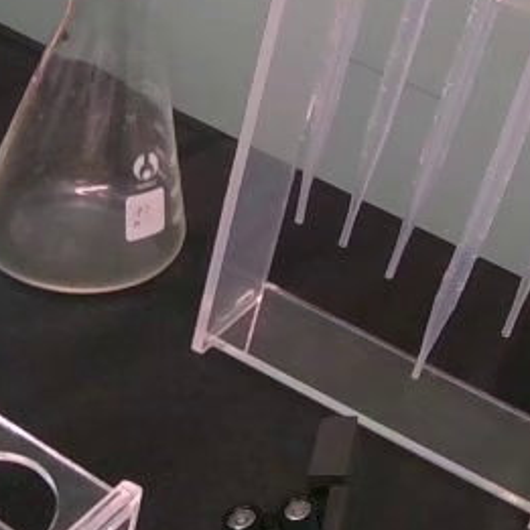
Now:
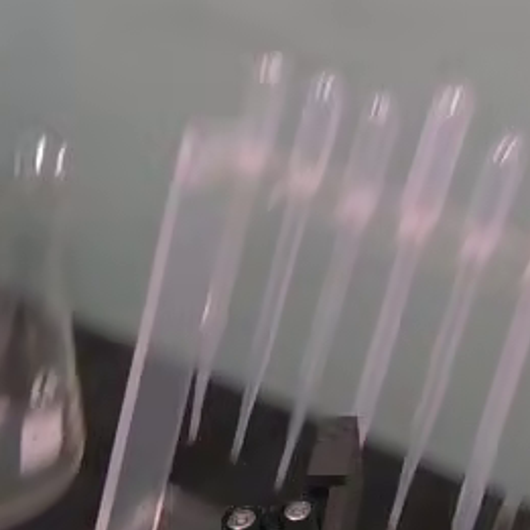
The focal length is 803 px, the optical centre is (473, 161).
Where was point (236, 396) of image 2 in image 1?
[337, 199]
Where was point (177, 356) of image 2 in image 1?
[286, 140]
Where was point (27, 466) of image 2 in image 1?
[132, 244]
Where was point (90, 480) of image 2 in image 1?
[193, 266]
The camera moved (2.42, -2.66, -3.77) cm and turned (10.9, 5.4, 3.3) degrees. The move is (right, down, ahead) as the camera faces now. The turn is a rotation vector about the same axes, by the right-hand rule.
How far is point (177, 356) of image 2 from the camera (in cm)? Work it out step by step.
Same point in image 1: (286, 140)
Lens distortion: small
Corrected for the turn = (286, 140) rotated by (-10.9, -5.4, -3.3) degrees = (204, 309)
Shift in y = 309 - 356 = -47 px
Pixels from centre = 309 - 161 = 148 px
Depth = (focal length × move down - pixels from centre × move ahead) / shift = (803 × (-2.66) - 148 × (-3.77)) / (-47) = (-2135.98 - (-557.96)) / (-47) = -1578.02 / (-47) = 33.6 cm
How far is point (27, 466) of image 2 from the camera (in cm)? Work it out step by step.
Same point in image 1: (132, 244)
Lens distortion: too large to triangulate
Estimated depth ≈ 33.3 cm
